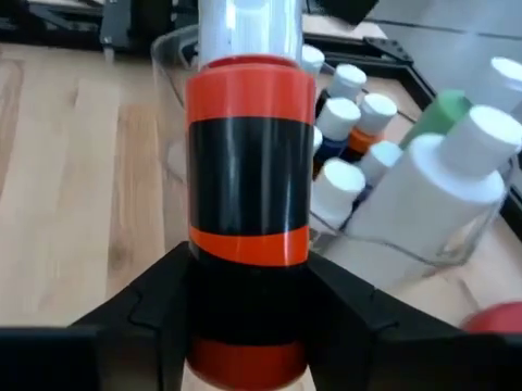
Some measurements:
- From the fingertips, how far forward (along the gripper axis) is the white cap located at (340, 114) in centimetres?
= 16.7
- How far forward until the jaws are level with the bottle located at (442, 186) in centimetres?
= 6.4
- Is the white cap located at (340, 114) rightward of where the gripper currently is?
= Yes
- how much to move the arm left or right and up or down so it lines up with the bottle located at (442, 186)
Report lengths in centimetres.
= right: 10.1, up: 0.1
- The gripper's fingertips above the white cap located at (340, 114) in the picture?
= No
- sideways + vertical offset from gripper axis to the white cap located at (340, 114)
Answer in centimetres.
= right: 8.5, up: 2.2
